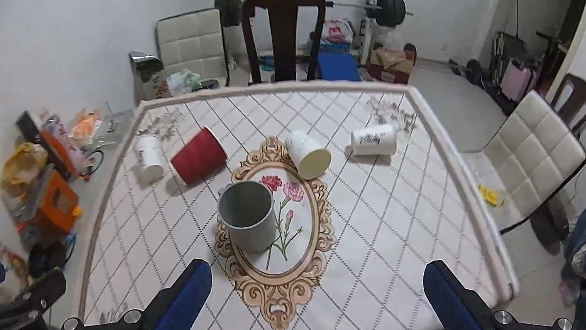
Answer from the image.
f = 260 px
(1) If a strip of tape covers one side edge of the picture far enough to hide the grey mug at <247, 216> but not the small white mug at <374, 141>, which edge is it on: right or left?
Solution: left
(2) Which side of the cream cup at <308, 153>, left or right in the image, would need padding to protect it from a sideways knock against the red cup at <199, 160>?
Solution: left
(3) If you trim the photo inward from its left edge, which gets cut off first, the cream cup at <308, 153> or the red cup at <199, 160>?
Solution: the red cup
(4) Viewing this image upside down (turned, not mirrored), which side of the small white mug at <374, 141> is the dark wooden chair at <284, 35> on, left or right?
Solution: right
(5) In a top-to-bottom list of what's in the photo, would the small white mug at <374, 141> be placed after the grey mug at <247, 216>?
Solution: no
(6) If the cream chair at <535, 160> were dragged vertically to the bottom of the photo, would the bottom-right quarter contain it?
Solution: yes
